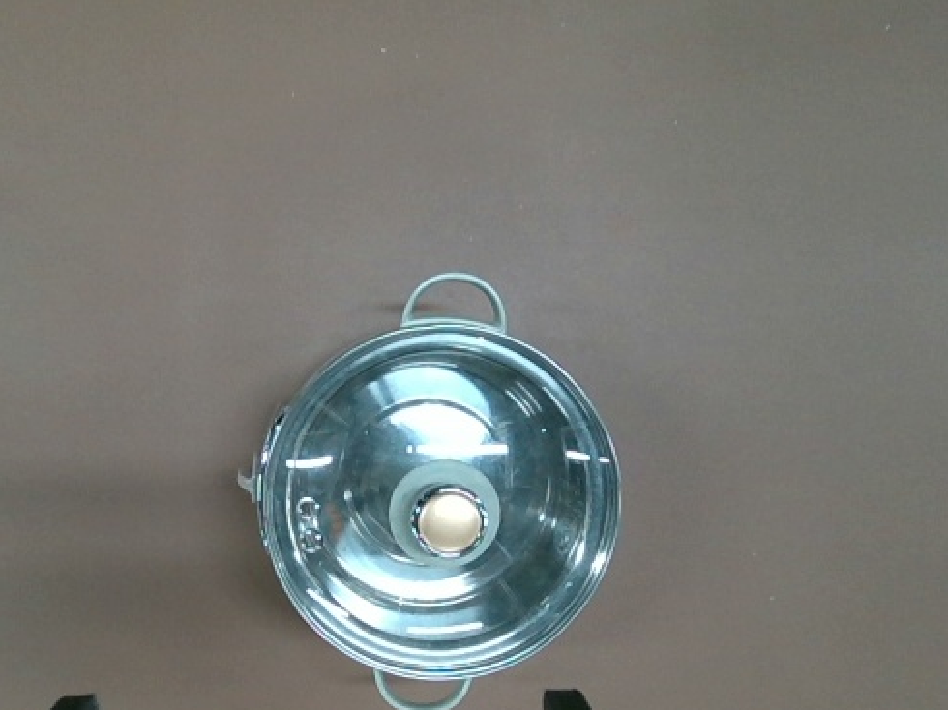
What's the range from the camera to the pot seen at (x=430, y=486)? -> 463 millimetres
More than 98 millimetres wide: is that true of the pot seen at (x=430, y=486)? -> Yes
